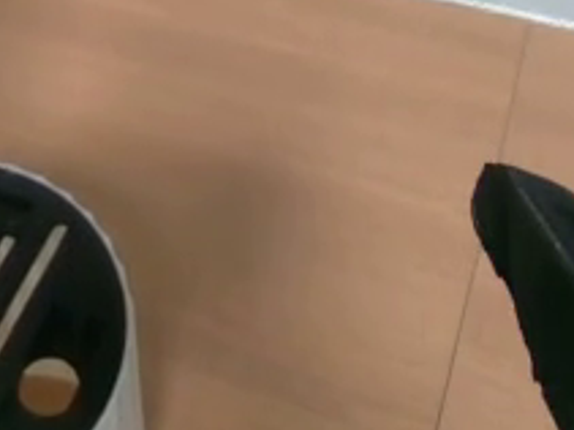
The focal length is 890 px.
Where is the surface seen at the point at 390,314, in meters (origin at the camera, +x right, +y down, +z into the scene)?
(0.057, 0.059, 0.558)

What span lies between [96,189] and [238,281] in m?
0.12

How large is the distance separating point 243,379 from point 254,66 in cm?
25.1

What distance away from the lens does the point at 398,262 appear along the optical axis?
0.58m

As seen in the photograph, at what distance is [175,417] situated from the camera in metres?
0.49

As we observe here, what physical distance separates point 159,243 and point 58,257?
10.45 inches

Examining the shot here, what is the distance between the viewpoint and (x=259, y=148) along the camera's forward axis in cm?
63.0

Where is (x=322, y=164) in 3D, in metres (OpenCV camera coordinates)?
(0.020, -0.034, 0.626)

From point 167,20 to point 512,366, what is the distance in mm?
347

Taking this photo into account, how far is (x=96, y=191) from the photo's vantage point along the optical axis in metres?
0.59

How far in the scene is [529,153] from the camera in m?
0.65

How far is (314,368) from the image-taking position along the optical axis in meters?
0.53

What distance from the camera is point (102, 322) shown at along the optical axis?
0.964 feet

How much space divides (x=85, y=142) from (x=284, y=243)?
0.16 meters

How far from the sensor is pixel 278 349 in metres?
0.53

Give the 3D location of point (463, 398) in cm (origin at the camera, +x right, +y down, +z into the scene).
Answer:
(9.3, 10.2, 52.9)

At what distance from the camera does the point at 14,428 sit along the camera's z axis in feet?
0.89

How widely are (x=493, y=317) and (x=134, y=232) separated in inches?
8.72
